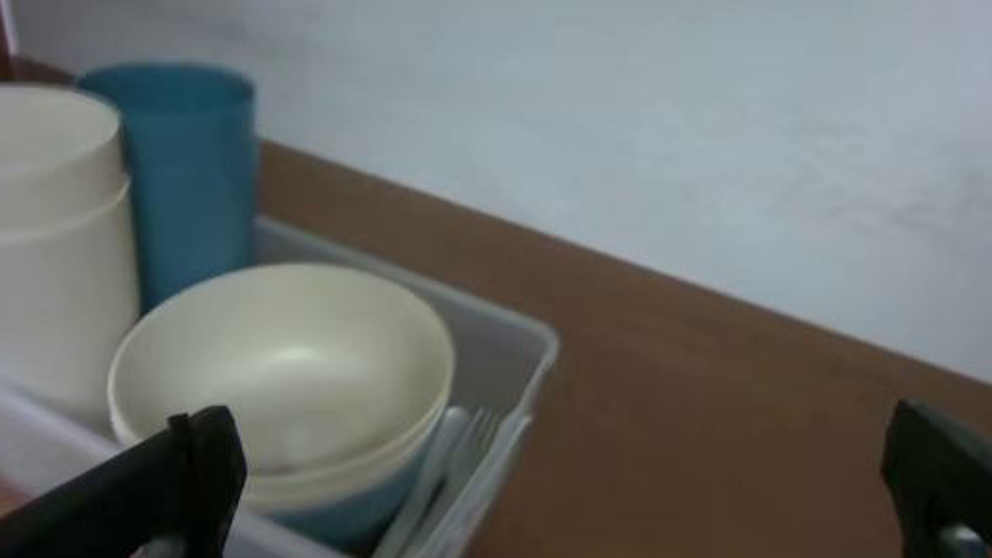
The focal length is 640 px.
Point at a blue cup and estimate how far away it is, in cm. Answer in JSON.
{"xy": [188, 217], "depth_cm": 35.6}
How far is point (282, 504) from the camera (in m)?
0.273
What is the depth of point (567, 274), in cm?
64.5
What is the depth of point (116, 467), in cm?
7.3
